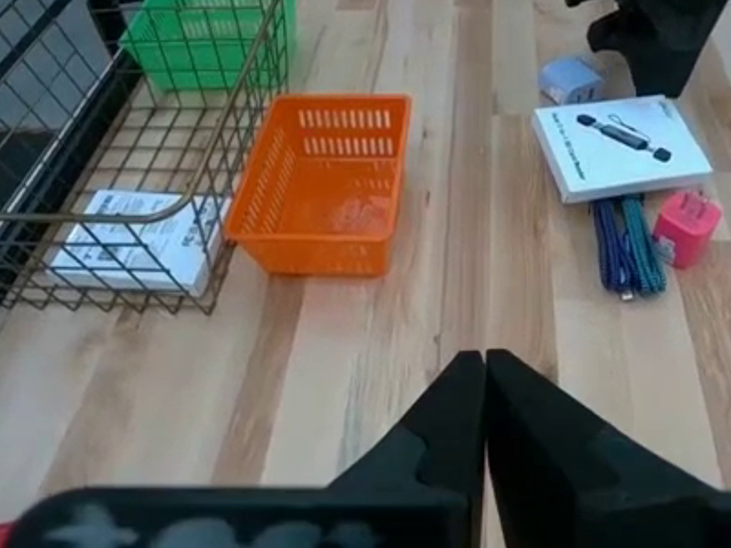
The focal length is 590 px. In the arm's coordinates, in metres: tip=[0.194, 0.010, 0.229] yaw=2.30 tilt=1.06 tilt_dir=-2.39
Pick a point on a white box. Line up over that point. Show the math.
White box: at (600, 167)
Spot straight below the gripper: below the image
Offset right in the image ≈ 0.101 m
Offset up in the image ≈ 0.288 m
Image right, in the arm's axes = (cos(yaw), sin(yaw)) = (cos(2.30), sin(2.30)) = (-0.666, 0.746)
Image up, in the arm's axes = (-sin(yaw), cos(yaw)) = (-0.746, -0.666)
Move = offset right × image right + offset up × image up = 0.101 × (-0.666, 0.746) + 0.288 × (-0.746, -0.666) = (-0.282, -0.116) m
Goal = tip + move = (0.194, 0.010) + (-0.282, -0.116) = (-0.088, -0.106) m
Length of the move = √((-0.282)² + (-0.116)²) = 0.305 m
Already lined up (within 0.02 m)? 0.305 ≥ 0.02, so no
